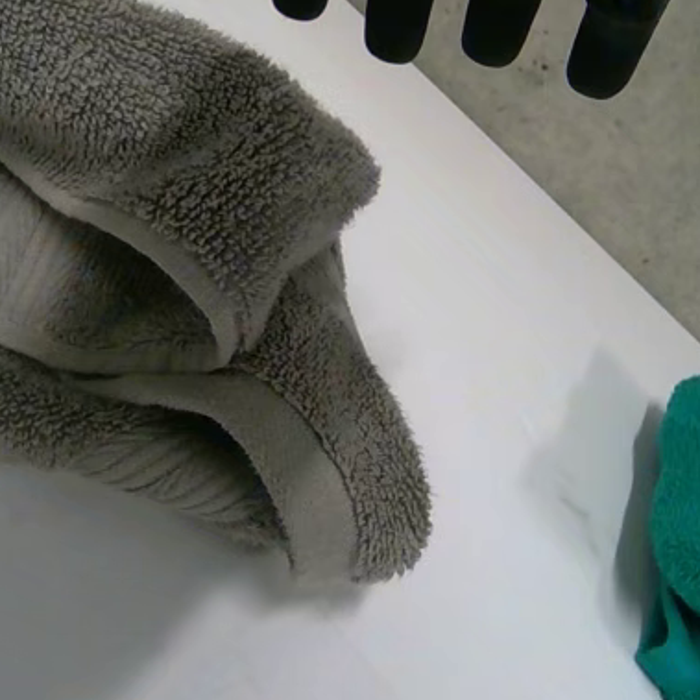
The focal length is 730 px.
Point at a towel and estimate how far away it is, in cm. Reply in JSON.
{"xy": [128, 314], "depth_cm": 21.2}
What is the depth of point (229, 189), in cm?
18.0
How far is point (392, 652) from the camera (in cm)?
22.0
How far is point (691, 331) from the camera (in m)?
0.657
